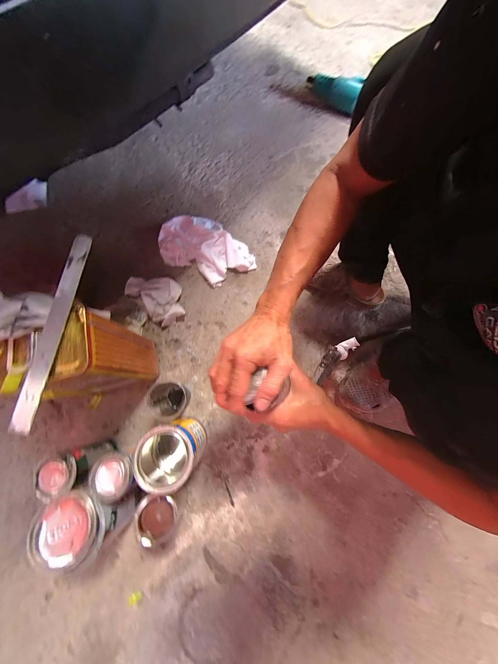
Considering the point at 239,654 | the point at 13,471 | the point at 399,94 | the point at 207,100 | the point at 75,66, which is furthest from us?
the point at 207,100

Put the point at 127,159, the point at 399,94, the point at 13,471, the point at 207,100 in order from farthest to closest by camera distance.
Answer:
the point at 207,100 → the point at 127,159 → the point at 13,471 → the point at 399,94

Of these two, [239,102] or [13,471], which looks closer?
[13,471]

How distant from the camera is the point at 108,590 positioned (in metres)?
0.415

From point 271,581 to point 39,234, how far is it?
1.023 meters

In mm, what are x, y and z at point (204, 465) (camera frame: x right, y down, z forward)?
(-101, 303, 479)

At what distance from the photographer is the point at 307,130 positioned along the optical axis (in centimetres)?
76.0

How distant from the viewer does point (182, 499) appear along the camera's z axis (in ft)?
1.517

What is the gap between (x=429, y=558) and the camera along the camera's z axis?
1.388ft

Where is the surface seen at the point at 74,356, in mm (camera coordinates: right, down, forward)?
(-249, 35, 301)

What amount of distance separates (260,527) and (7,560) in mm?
508

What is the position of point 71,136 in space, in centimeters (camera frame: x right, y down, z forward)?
(-28.0, -30.8, 33.3)

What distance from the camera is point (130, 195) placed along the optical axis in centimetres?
67.1

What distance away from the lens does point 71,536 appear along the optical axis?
1.083 feet

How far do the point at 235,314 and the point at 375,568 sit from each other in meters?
0.619

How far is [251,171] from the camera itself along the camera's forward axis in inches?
27.99

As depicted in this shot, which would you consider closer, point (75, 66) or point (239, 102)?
point (75, 66)

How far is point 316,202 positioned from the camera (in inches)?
10.98

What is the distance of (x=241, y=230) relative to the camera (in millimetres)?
658

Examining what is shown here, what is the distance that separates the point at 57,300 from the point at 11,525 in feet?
1.622

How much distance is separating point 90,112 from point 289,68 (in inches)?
39.54

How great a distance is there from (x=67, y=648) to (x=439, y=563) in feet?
2.345

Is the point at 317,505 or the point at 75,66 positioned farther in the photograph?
the point at 317,505
